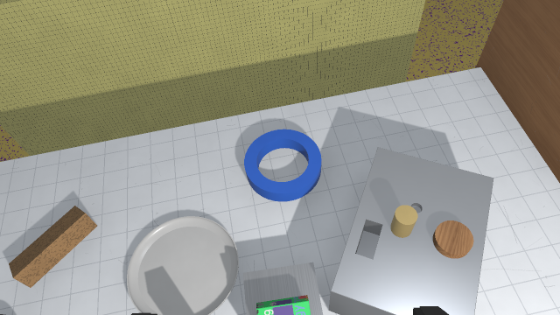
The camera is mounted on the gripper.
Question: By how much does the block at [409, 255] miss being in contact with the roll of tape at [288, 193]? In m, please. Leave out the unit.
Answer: 0.071

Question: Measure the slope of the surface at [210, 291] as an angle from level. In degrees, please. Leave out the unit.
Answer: 0

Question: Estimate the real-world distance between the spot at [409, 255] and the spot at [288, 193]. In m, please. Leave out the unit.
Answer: 0.187

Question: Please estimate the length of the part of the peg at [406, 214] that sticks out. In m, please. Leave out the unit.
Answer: 0.034

